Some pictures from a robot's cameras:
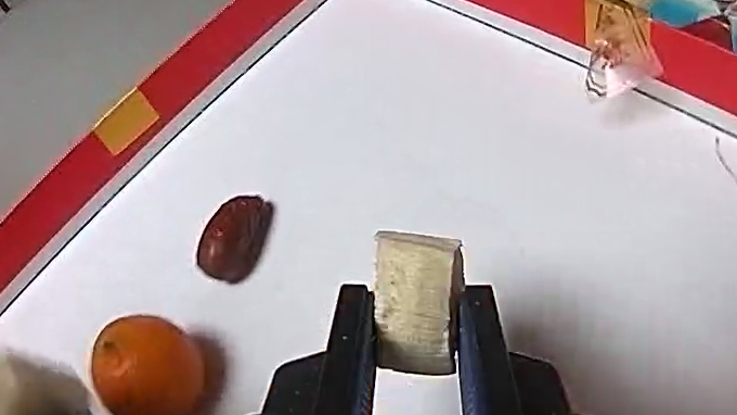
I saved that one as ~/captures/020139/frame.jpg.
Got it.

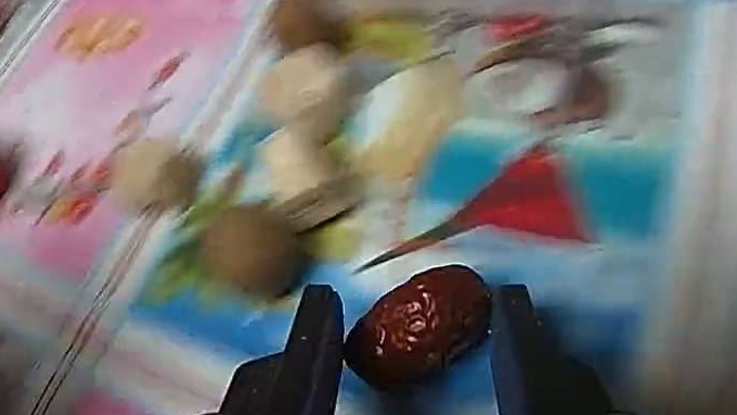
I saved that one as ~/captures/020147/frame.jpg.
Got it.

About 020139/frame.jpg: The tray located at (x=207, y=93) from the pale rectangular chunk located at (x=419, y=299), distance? 17.7 centimetres.
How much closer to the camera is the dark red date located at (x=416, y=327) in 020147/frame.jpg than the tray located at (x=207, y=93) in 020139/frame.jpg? 14.9 centimetres.
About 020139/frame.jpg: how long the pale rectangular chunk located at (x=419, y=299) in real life 2.5 centimetres.
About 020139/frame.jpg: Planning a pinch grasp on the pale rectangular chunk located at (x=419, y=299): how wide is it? 1.4 centimetres.
